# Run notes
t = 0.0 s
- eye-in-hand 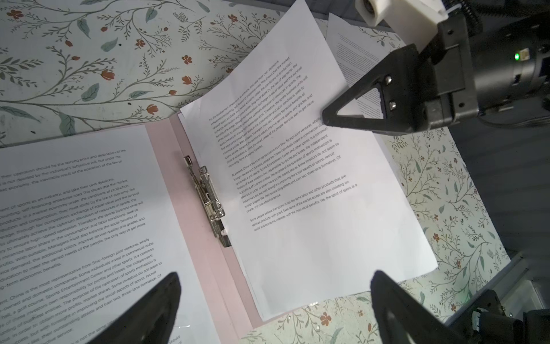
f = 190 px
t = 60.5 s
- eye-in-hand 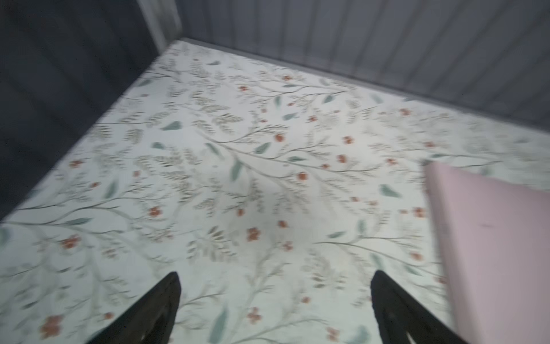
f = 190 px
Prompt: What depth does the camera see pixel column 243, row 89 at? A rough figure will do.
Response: Depth: 37 centimetres.

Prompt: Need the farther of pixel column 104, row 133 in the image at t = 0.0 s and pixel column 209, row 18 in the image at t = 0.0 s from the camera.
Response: Pixel column 209, row 18 in the image at t = 0.0 s is the more distant one.

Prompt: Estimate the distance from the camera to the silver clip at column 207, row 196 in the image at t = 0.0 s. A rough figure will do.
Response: Somewhere near 27 centimetres.

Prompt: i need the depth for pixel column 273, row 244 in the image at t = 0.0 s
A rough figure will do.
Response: About 25 centimetres.

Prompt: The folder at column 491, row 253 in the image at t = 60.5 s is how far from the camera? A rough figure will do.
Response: It's about 25 centimetres away.

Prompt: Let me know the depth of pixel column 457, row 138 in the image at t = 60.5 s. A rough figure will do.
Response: Roughly 35 centimetres.

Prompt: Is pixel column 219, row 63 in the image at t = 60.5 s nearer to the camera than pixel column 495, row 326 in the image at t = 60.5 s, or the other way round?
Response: Pixel column 495, row 326 in the image at t = 60.5 s, by the look of it.

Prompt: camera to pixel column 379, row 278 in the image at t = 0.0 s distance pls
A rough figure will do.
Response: The depth is 9 centimetres.

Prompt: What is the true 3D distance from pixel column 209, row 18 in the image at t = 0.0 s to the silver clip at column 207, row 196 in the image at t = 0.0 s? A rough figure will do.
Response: About 33 centimetres, straight-line.

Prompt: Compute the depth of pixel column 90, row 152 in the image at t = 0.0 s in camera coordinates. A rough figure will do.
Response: The camera is 25 centimetres from pixel column 90, row 152 in the image at t = 0.0 s.

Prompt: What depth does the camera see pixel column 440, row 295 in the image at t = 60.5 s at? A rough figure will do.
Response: I'd estimate 22 centimetres.

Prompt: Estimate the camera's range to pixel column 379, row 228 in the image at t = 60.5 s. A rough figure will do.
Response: Around 25 centimetres.

